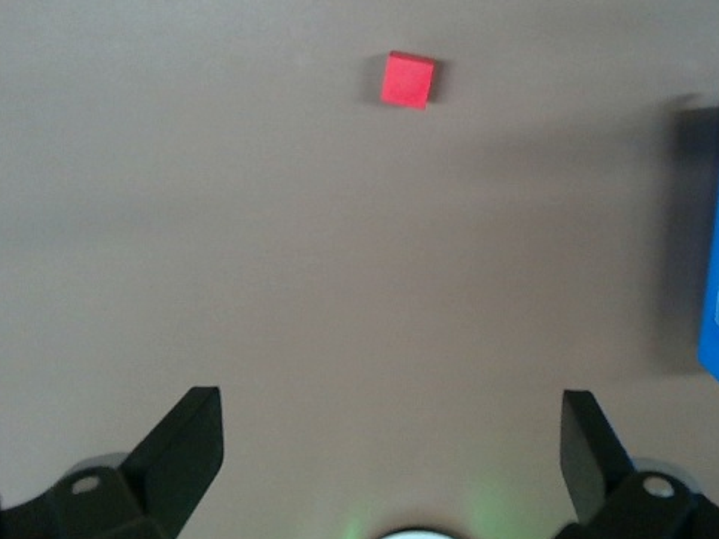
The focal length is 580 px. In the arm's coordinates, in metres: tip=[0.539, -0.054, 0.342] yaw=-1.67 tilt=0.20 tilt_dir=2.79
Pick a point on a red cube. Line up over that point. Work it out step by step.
Red cube: pixel (407, 78)
Going straight down, the gripper lands at: (435, 173)
Gap right in the image ≈ -0.018 m
Gap up in the image ≈ 0.079 m
Image right, in the arm's axes = (cos(yaw), sin(yaw)) = (cos(-1.67), sin(-1.67)) = (-0.099, -0.995)
Image up, in the arm's axes = (-sin(yaw), cos(yaw)) = (0.995, -0.099)
Move = gap right × image right + gap up × image up = -0.018 × (-0.099, -0.995) + 0.079 × (0.995, -0.099) = (0.080, 0.010) m
New position = tip + move = (0.539, -0.054) + (0.080, 0.010) = (0.619, -0.044) m
Length of the move = √(0.080² + 0.010²) = 0.081 m
Lined up to begin with (within 0.02 m)? 0.081 ≥ 0.02, so no
